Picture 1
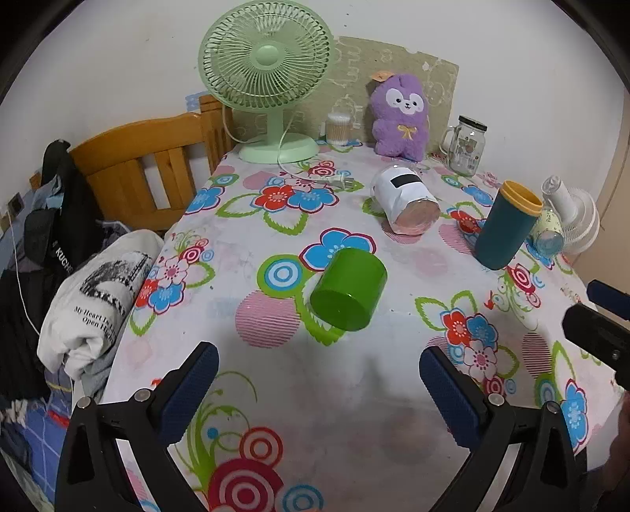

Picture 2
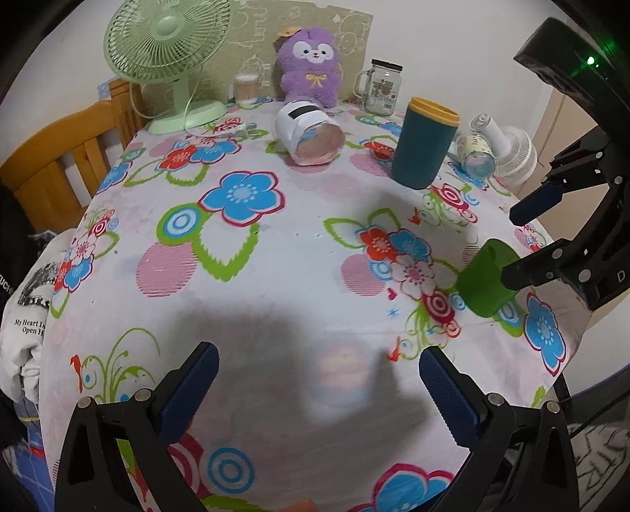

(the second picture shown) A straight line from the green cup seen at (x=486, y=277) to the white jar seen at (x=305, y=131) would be 215 mm long.
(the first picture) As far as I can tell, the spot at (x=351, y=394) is 162 mm from the camera.
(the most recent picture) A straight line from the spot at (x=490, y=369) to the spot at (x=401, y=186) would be 223 mm long.
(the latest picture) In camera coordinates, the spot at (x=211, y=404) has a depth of 114 mm.
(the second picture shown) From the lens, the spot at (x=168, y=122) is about 327 mm away.
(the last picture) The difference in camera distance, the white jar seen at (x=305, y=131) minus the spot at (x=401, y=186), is -50 mm.
